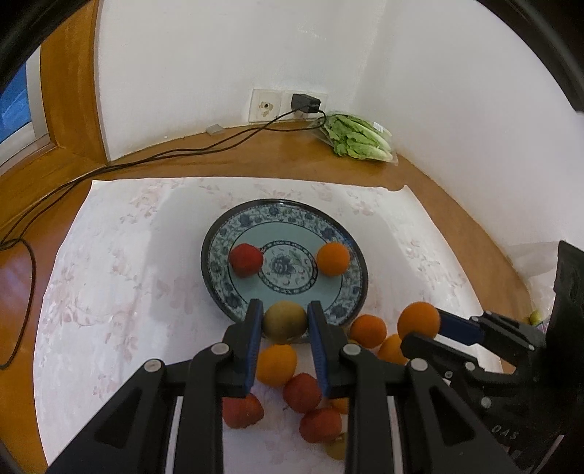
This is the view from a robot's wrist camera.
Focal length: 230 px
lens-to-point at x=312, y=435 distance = 12.2 cm
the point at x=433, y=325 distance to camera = 11.5 cm
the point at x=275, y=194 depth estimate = 32.3 cm
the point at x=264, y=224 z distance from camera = 26.3 cm
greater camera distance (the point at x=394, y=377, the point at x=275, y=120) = The point at x=275, y=120
